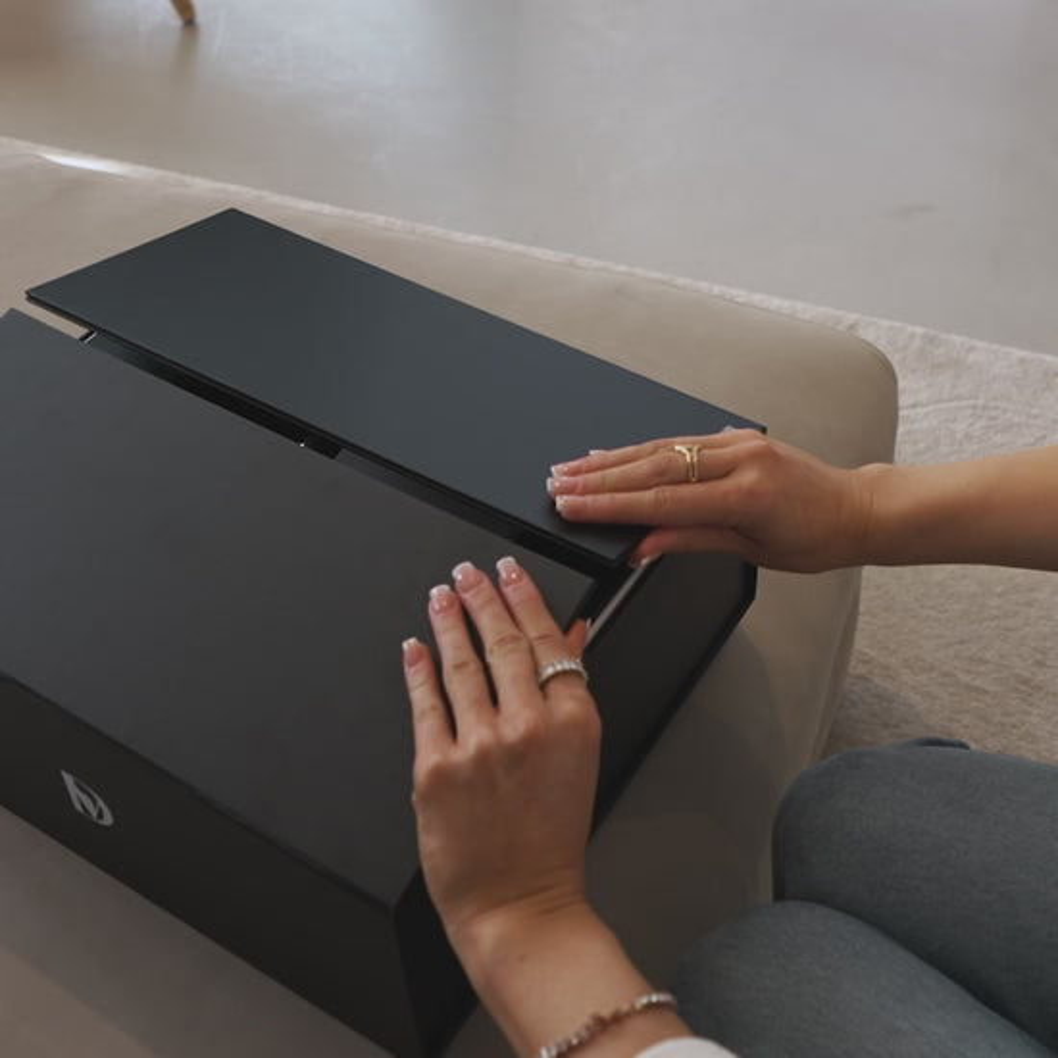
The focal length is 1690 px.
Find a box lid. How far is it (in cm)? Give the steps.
Position in the image: (381, 366)
Endpoints: (29, 291), (751, 424)
Size in pixels = √((751 - 29)² + (424 - 291)²) = 734 px
Real size ≈ 38.0 cm
Depth = focal length · real size / size in pixels = 1690 · 38.0 / 734 = 87.5 cm
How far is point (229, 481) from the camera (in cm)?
80.9
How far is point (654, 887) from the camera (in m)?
0.83
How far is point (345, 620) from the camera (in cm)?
75.8
